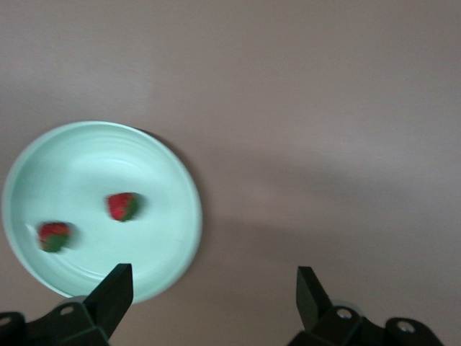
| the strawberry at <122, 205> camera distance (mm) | 286 |
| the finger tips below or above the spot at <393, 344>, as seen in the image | above |
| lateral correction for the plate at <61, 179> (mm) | left 175 |
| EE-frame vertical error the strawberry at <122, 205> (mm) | up 22 |
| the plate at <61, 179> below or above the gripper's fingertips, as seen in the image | above |
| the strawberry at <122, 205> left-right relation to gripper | left |
